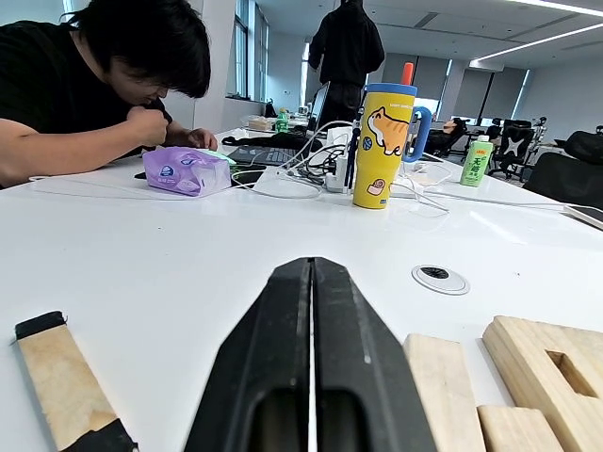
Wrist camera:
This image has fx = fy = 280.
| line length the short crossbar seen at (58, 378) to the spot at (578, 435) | 10.4 in |
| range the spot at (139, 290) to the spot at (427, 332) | 9.5 in |
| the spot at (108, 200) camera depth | 17.6 in |
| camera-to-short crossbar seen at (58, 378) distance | 5.9 in |
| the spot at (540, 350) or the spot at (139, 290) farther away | the spot at (139, 290) |
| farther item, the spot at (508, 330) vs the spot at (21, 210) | the spot at (21, 210) |
